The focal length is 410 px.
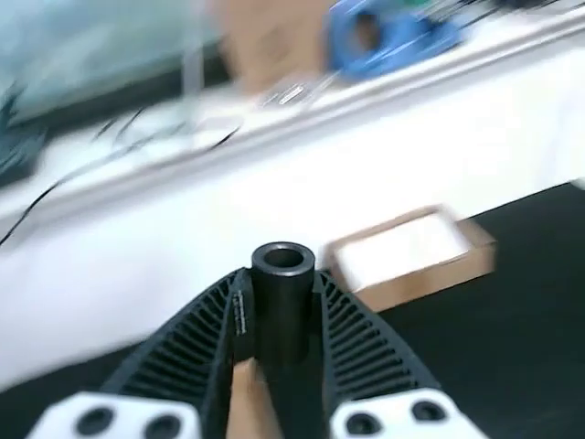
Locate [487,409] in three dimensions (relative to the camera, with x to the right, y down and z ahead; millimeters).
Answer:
(183, 187, 409)

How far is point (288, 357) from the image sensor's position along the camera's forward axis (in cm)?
13.3

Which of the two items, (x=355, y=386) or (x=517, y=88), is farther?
(x=517, y=88)

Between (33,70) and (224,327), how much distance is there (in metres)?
0.568

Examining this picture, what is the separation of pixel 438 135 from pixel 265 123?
0.814 feet

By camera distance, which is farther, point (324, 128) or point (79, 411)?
point (324, 128)

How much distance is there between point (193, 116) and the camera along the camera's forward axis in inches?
21.32

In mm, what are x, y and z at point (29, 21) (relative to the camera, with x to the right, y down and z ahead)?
(-325, -236, 487)

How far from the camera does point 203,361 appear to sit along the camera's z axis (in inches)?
3.73

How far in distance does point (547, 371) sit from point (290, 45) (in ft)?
1.452

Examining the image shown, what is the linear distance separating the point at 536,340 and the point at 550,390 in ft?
0.195

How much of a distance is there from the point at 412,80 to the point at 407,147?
10.5 centimetres

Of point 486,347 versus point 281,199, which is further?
point 281,199

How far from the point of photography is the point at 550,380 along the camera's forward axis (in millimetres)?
418

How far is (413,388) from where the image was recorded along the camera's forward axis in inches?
3.32

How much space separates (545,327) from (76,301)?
23.06 inches

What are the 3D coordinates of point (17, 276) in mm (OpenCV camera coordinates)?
(-357, 71, 517)

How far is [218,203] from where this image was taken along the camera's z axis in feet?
1.765

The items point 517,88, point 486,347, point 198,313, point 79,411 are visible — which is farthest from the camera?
point 517,88

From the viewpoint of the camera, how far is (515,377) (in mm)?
428

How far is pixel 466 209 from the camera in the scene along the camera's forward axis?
655mm

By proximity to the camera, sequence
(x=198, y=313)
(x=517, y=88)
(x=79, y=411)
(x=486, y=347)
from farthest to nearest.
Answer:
(x=517, y=88), (x=486, y=347), (x=198, y=313), (x=79, y=411)

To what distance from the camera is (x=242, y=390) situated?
0.499 m
